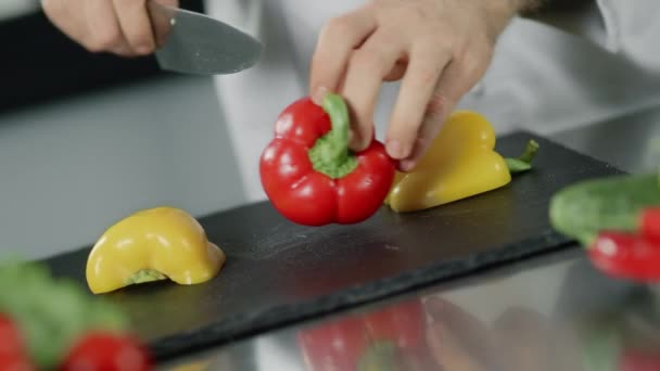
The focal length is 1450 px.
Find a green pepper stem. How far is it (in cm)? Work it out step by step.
Position in the image: (333, 141)
Endpoints: (332, 177), (335, 94)
Span in the image = sqrt((335 - 332)**2 + (177 - 94)**2) = 83 px
Actual span ~ 4.7 cm
Distance = focal length * actual span / span in the image = 1450 * 4.7 / 83 = 82.1 cm
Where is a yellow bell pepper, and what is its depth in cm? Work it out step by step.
Position in the image: (456, 166)
Endpoints: (385, 202), (533, 141)
Span in the image = sqrt((533 - 385)**2 + (202 - 141)**2) = 160 px
Actual span ~ 9.9 cm
Distance = focal length * actual span / span in the image = 1450 * 9.9 / 160 = 89.7 cm
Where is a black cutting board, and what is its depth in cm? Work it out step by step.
Position in the image: (346, 258)
Endpoints: (55, 271), (620, 171)
Span in the image = sqrt((620 - 55)**2 + (271 - 171)**2) = 574 px
Actual span ~ 32.2 cm
Distance = focal length * actual span / span in the image = 1450 * 32.2 / 574 = 81.3 cm
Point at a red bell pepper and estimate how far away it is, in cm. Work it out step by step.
Position in the image: (322, 167)
Endpoints: (276, 124), (373, 213)
Span in the image = sqrt((373 - 276)**2 + (213 - 124)**2) = 132 px
Actual span ~ 7.7 cm
Distance = focal length * actual span / span in the image = 1450 * 7.7 / 132 = 84.6 cm
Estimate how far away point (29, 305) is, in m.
0.602
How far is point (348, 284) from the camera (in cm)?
77.1
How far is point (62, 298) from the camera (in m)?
0.601
